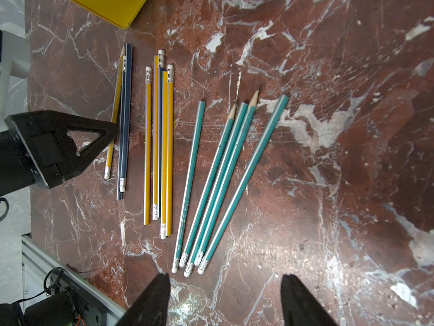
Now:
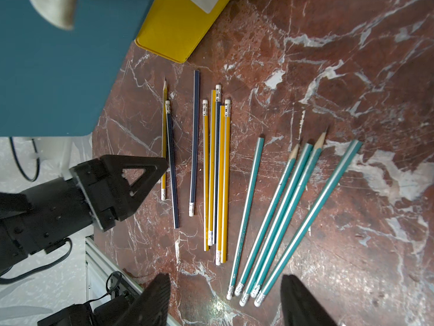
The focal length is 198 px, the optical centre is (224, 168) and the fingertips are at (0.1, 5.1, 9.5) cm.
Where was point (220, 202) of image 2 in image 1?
[164, 172]
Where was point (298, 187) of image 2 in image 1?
[235, 146]
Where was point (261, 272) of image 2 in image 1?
[204, 238]
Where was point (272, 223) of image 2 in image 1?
[213, 187]
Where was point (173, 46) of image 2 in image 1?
[115, 8]
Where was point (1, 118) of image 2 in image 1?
out of view
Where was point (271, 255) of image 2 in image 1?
[212, 218]
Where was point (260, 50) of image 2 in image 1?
[201, 14]
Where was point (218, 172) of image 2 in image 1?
[162, 141]
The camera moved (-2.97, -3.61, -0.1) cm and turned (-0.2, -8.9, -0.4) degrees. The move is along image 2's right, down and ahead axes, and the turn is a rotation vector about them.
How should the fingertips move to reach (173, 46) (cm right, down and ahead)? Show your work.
In image 1: (115, 8)
Lens distortion: small
Corrected for the turn = (115, 8) rotated by (0.2, 8.9, 0.4) degrees = (153, 17)
Shift in y = 17 - 46 = -29 px
Pixels from centre = 17 - 168 = -151 px
Depth = (focal length * move down - pixels from centre * move ahead) / shift = (198 * (-3.61) - (-151) * (-0.1)) / (-29) = (-714.78 - 15.1) / (-29) = -729.88 / (-29) = 25.2 cm
Right of the camera ~ -6.5 cm
Down from the camera ~ -14.5 cm
Offset = (right, down, depth) - fingertips = (-6.5, -14.5, 25.2) - (0.1, 5.1, 9.5) = (-6.6, -19.6, 15.7) cm
Would the fingertips close on that exact spot? no
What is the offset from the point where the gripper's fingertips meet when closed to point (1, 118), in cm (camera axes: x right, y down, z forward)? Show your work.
In image 1: out of view, so can't triangulate
Depth by eye ~ 9.8 cm
Right of the camera ~ -11.1 cm
Down from the camera ~ -2.3 cm
Offset = (right, down, depth) - fingertips = (-11.1, -2.3, 9.8) - (0.1, 5.1, 9.5) = (-11.2, -7.4, 0.3) cm
Would the fingertips close on that exact spot? no
